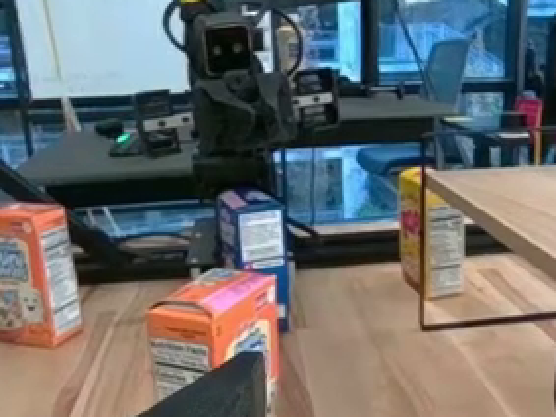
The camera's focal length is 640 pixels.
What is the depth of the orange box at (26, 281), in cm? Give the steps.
True span ≈ 12.7 cm
Opposite edges: (13, 203), (37, 344)
Span in the image = √((37 - 13)² + (344 - 203)²) = 143 px
Depth = focal length × true span / span in the image = 640 × 12.7 / 143 = 56.8 cm
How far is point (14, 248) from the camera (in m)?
0.55
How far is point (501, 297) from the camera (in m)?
0.67
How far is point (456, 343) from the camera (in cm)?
56.8
